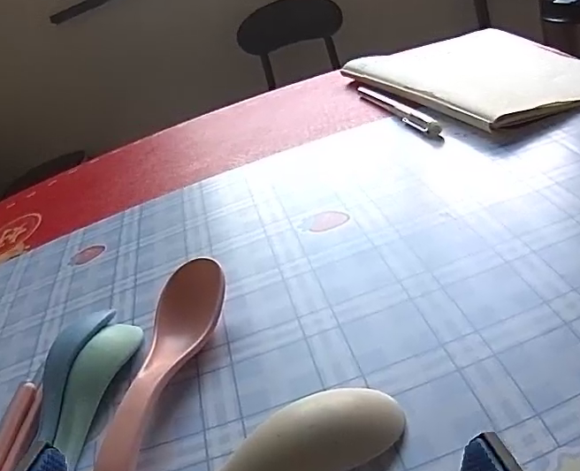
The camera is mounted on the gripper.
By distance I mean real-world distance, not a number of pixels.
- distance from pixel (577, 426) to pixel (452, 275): 0.102 metres
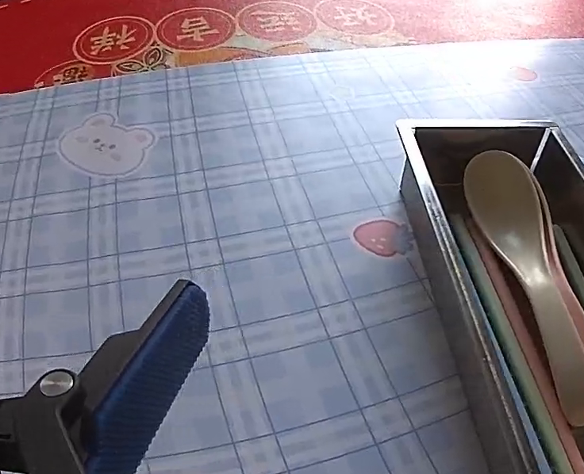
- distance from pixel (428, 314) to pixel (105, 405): 0.165 metres
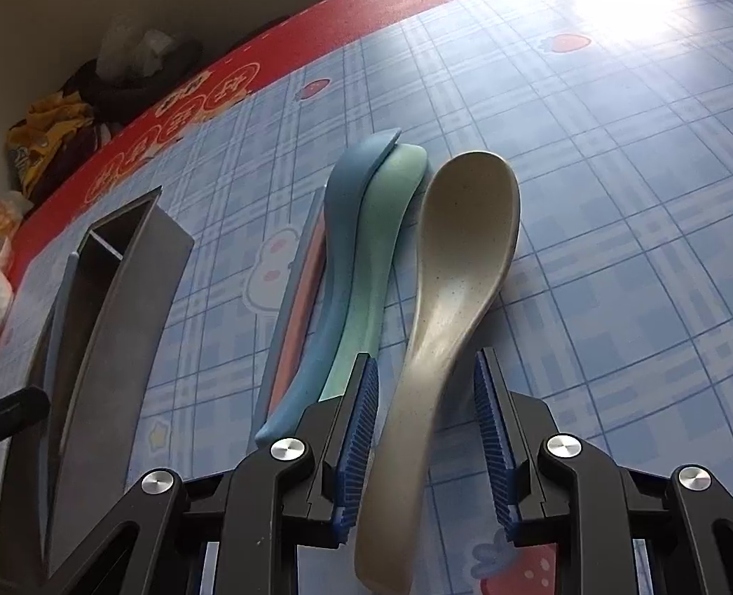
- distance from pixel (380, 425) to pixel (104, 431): 0.136 metres
